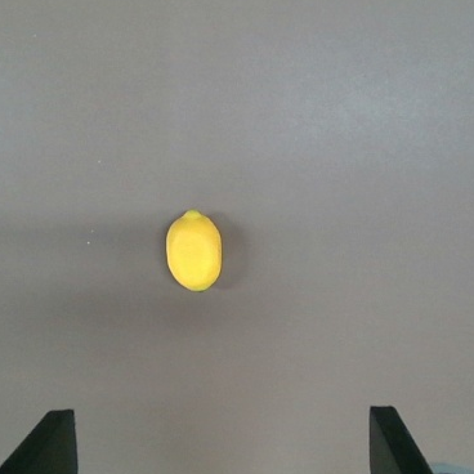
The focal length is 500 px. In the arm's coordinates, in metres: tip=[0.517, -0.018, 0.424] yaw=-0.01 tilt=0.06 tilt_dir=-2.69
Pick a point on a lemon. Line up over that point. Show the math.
Lemon: pixel (193, 238)
Spot straight below the gripper: (261, 234)
Error right in the image ≈ -0.071 m
Error up in the image ≈ 0.004 m
Image right, in the arm's axes = (cos(yaw), sin(yaw)) = (cos(-0.01), sin(-0.01)) = (1.000, -0.010)
Image up, in the arm's axes = (-sin(yaw), cos(yaw)) = (0.010, 1.000)
Move = error right × image right + error up × image up = -0.071 × (1.000, -0.010) + 0.004 × (0.010, 1.000) = (-0.071, 0.005) m
New position = tip + move = (0.517, -0.018) + (-0.071, 0.005) = (0.446, -0.013) m
Length of the move = √((-0.071)² + 0.005²) = 0.071 m
Lined up before the move (within 0.02 m)? 0.071 ≥ 0.02, so no
